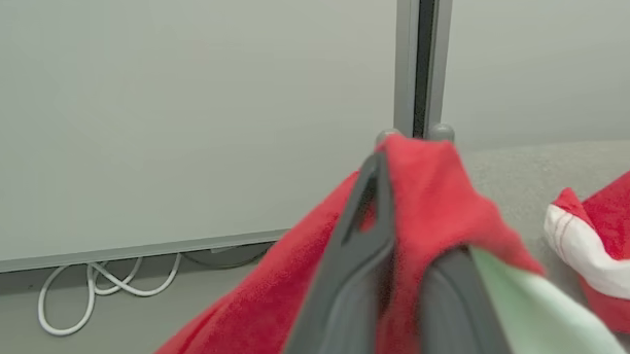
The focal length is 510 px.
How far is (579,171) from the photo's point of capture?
15.64 inches

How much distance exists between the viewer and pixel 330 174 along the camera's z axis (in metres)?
0.762

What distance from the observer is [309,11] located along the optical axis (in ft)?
2.071

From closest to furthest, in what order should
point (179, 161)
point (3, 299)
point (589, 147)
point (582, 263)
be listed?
point (582, 263) → point (589, 147) → point (179, 161) → point (3, 299)

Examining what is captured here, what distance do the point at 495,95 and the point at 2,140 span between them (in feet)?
2.163

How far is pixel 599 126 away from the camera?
0.749 meters

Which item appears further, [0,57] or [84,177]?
[84,177]

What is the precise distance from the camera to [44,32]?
2.064ft

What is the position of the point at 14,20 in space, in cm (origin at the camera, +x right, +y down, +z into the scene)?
(-33.9, -18.0, 61.8)

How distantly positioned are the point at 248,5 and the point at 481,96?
13.64 inches

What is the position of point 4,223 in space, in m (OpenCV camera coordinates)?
(-0.419, 0.062, 0.764)

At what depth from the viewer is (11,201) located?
0.746 m

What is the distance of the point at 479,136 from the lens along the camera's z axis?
0.746m

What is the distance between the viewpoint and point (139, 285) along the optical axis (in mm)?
848

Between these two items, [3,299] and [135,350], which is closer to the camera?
[135,350]

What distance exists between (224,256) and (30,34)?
42.8 cm

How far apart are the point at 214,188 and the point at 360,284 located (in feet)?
2.312
